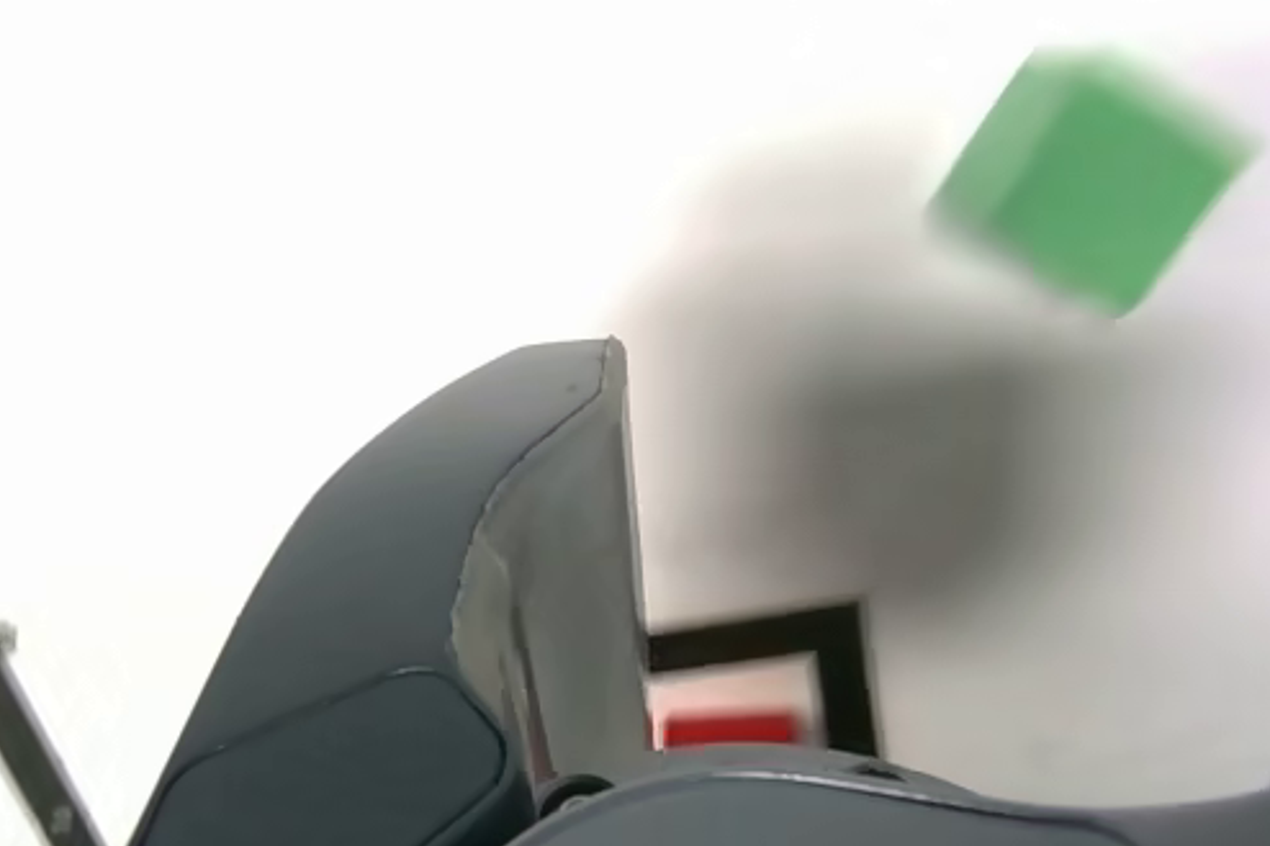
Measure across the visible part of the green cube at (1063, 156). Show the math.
Physical size ≈ 5.2 cm
Edges: (994, 110), (1186, 238)
Size in the image = √((1186 − 994)² + (238 − 110)²) = 231 px
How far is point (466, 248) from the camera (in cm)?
25.8
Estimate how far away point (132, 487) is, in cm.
29.0
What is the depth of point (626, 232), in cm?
25.4
